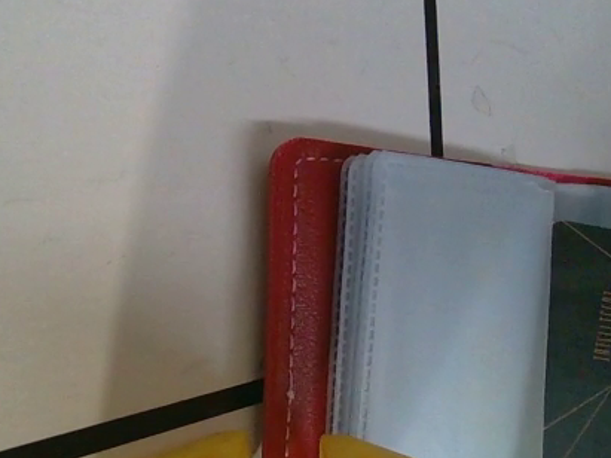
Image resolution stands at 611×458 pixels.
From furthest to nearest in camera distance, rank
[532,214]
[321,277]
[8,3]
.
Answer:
[532,214] > [321,277] > [8,3]

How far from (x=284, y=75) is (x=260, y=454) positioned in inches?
2.52

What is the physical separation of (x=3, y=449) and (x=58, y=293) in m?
0.02

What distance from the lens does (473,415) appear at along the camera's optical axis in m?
0.11

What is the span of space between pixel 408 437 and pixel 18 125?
0.08 meters

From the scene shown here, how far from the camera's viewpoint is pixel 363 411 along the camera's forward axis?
0.10m

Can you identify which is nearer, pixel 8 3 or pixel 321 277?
pixel 8 3

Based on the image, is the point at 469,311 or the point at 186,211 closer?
the point at 186,211

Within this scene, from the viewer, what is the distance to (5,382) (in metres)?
0.07

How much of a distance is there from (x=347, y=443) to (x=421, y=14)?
8.5cm

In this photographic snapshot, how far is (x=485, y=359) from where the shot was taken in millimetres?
113

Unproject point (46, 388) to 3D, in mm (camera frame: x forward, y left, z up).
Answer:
(75, 34, -21)

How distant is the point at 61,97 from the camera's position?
0.251 feet

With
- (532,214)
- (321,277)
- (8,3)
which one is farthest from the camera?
(532,214)

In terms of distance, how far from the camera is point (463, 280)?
0.356 ft

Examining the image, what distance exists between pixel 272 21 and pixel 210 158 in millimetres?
26

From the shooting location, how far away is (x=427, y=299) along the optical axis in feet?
0.34

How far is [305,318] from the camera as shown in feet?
0.31

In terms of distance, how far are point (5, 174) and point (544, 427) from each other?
114 millimetres

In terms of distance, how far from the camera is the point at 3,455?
0.07m

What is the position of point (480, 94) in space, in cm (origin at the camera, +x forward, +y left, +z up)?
(13.4, -3.9, 3.0)

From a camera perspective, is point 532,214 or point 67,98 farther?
point 532,214

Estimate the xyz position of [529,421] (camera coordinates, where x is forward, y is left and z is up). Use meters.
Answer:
(0.122, -0.046, -0.040)
